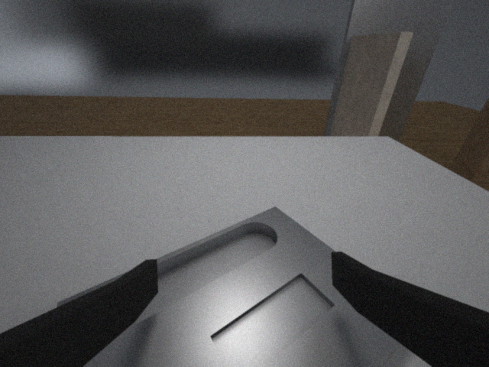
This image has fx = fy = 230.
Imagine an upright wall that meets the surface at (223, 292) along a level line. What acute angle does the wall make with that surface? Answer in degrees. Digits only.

90

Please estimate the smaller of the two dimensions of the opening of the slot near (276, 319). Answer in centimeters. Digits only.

2.7

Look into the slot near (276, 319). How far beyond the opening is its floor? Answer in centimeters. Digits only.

0.4

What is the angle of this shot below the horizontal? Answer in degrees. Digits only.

31

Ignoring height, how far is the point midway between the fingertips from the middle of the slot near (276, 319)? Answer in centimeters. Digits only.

2.2

